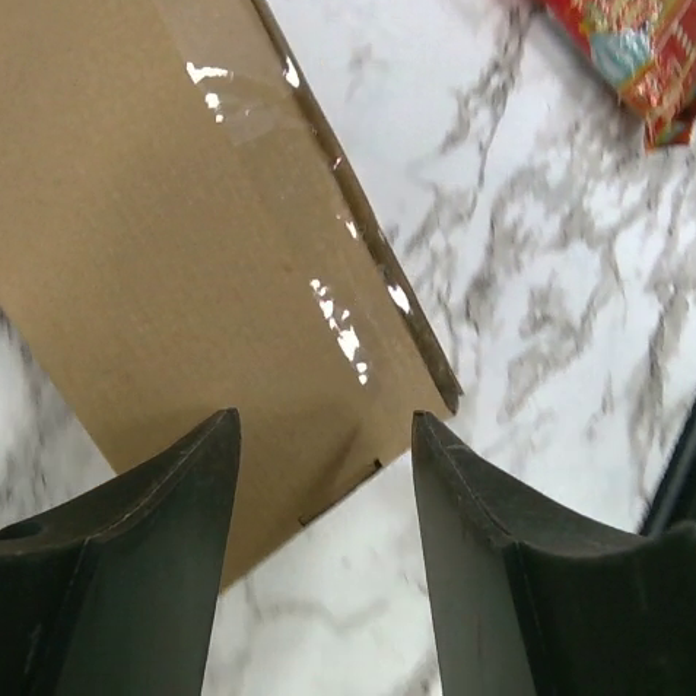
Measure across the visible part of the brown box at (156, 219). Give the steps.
Actual span ≈ 9.7 cm
Endpoints: (13, 319), (319, 107)
Span in the image = √((319 − 13)² + (319 − 107)²) = 372 px
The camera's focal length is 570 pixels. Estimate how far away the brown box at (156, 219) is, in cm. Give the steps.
Distance = focal length × actual span ÷ span in the image = 570 × 9.7 ÷ 372 = 14.9 cm
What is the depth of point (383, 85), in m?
0.230
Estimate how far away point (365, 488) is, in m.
0.231
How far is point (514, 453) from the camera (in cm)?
26.4
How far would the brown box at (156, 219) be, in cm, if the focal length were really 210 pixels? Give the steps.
Distance = focal length × actual span ÷ span in the image = 210 × 9.7 ÷ 372 = 5.5 cm
